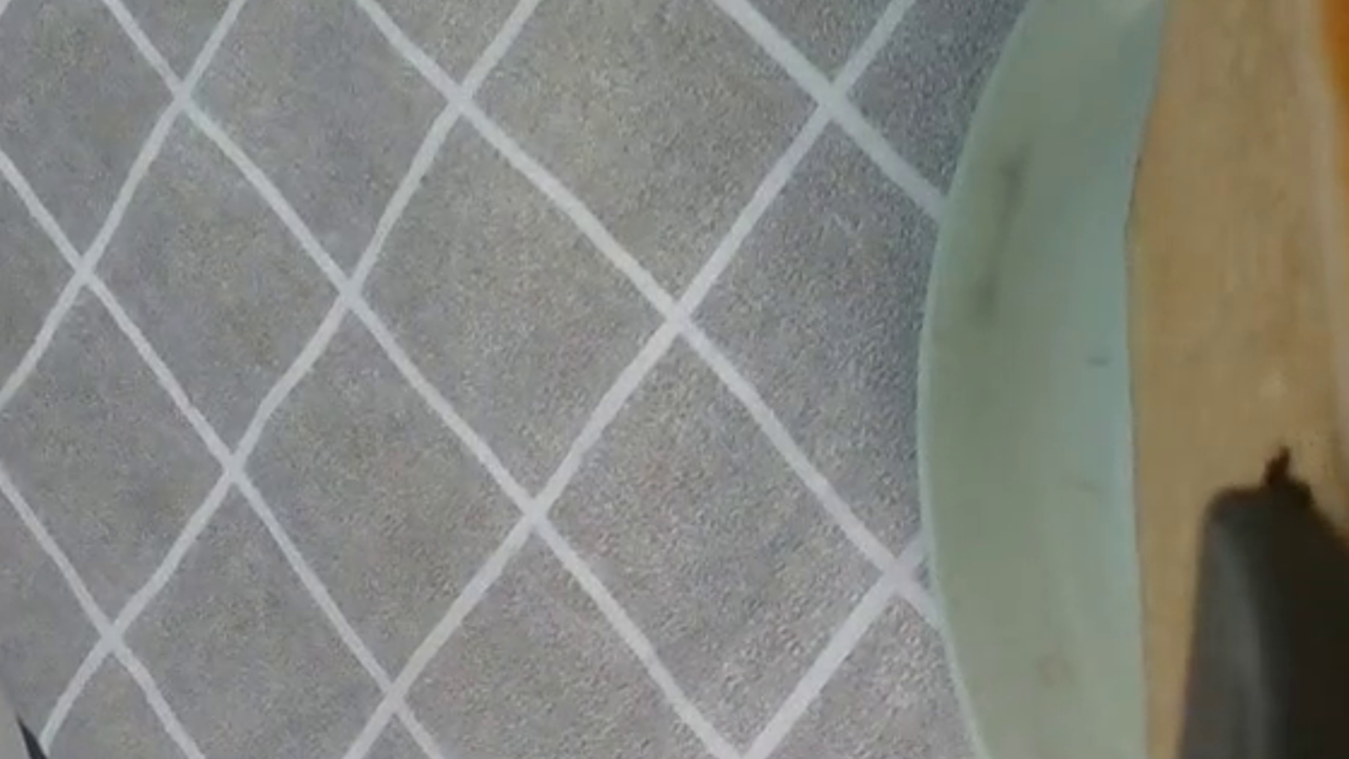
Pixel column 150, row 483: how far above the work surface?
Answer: Its height is 0.0 cm.
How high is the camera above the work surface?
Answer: It's 25.5 cm up.
